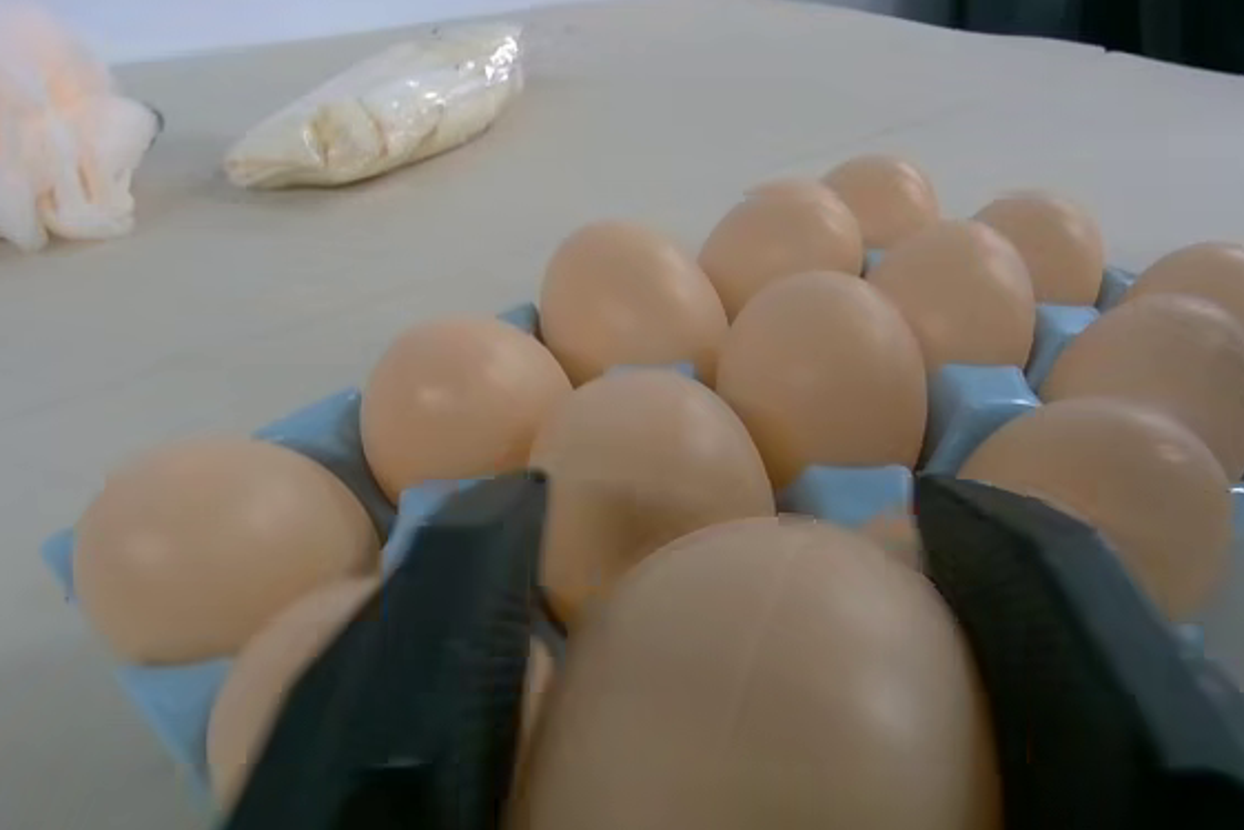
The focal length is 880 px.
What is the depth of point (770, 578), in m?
0.079
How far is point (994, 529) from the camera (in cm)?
8.1
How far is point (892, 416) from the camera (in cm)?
16.0
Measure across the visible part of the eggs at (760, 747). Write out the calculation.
Real span ≈ 3.9 cm
Opposite edges: (537, 747), (992, 747)
Span in the image = 992 - 537 = 455 px
